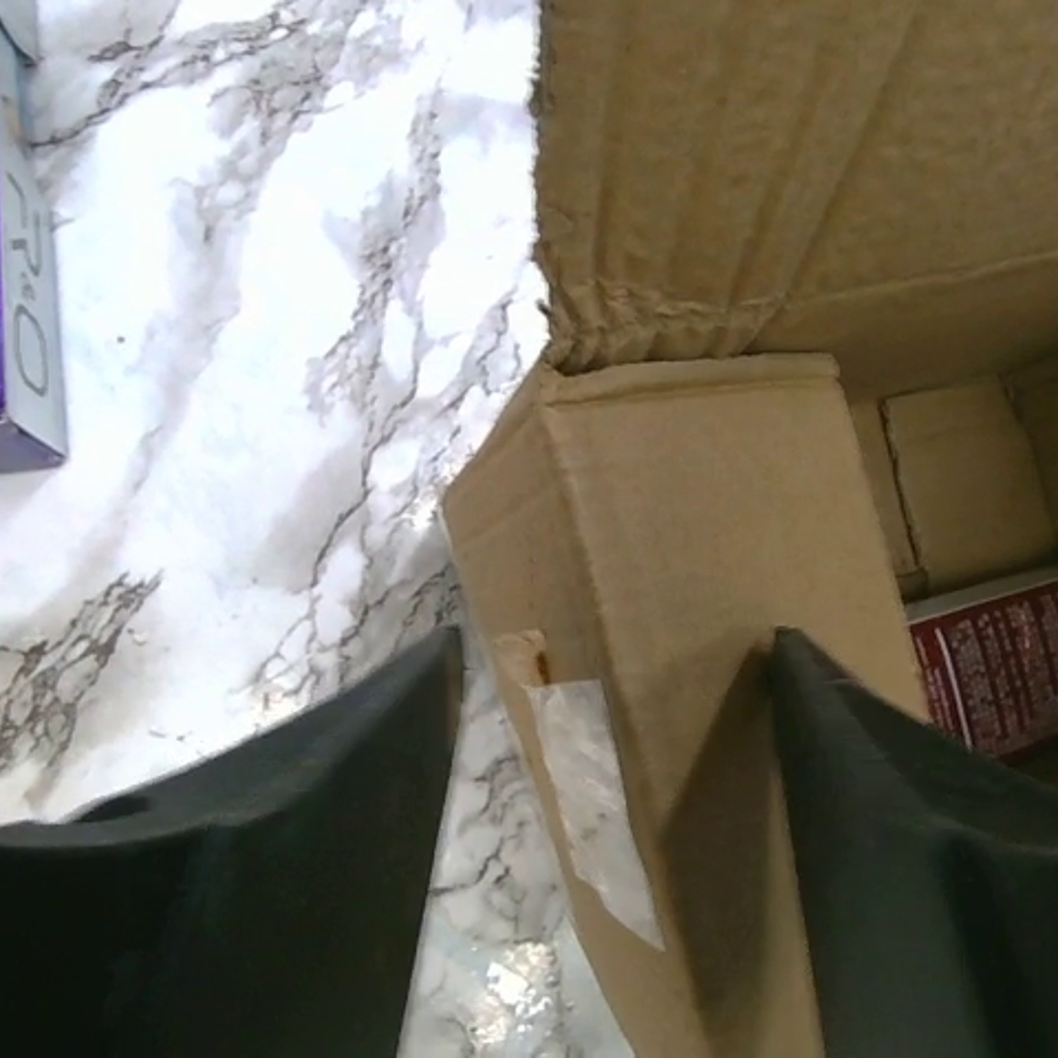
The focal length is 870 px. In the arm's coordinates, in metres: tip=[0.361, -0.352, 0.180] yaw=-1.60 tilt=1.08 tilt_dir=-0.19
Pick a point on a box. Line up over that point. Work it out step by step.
Box: pixel (1, 364)
Spot straight below the gripper: (614, 648)
Gap right in the picture ≈ -0.139 m
Gap up in the picture ≈ 0.077 m
Picture right, in the arm's axes = (cos(yaw), sin(yaw)) = (cos(-1.60), sin(-1.60)) = (-0.029, -1.000)
Picture up, in the arm's axes = (-sin(yaw), cos(yaw)) = (1.000, -0.029)
Move = gap right * picture right + gap up * picture up = -0.139 * (-0.029, -1.000) + 0.077 * (1.000, -0.029) = (0.081, 0.137) m
Target = tip + move = (0.361, -0.352) + (0.081, 0.137) = (0.442, -0.215) m
Distance to move = sqrt(0.081^2 + 0.137^2) = 0.159 m
Lined up already (within 0.02 m)? 0.159 >= 0.02, so no
